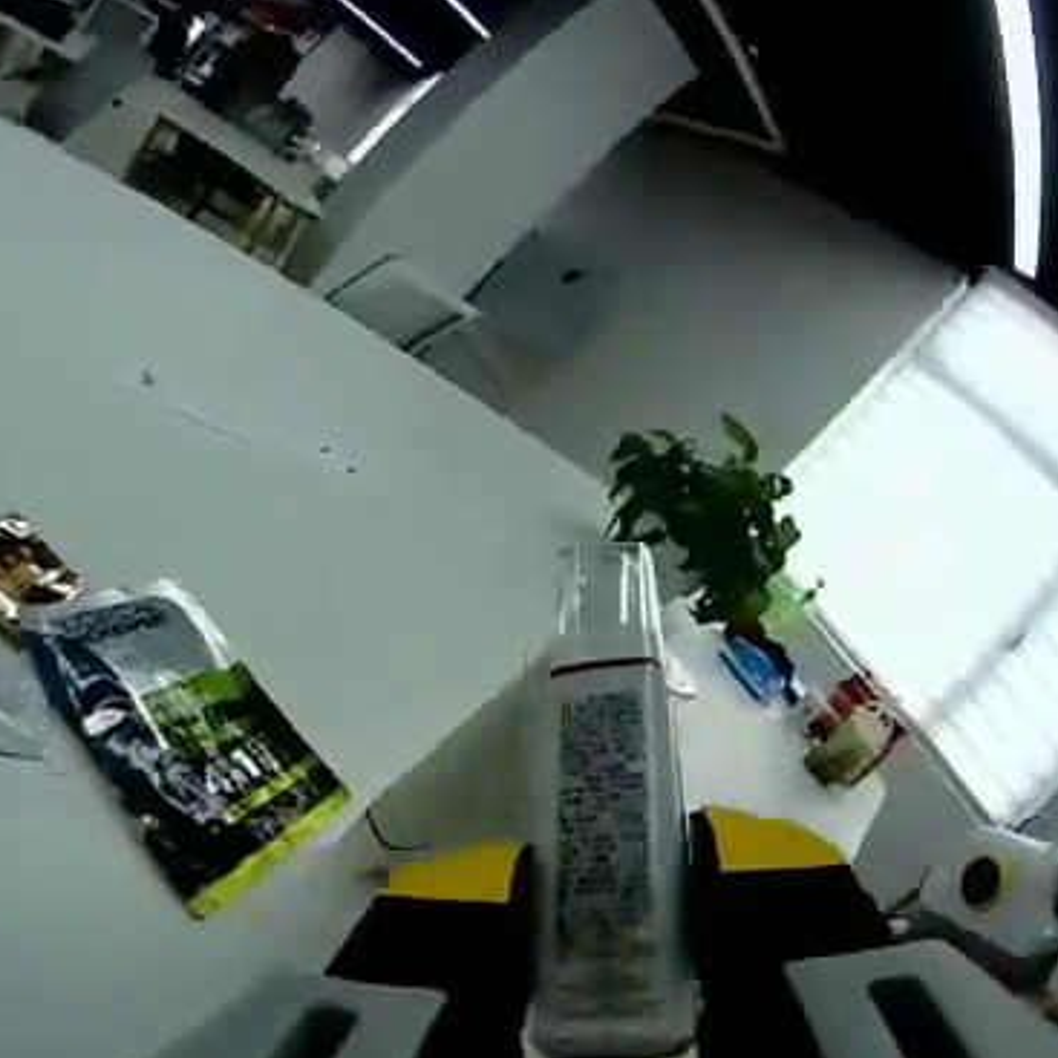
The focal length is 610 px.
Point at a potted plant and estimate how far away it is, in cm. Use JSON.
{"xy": [699, 511], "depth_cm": 94.5}
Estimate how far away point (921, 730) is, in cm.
201.5
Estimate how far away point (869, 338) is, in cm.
249.0
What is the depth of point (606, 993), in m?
0.077
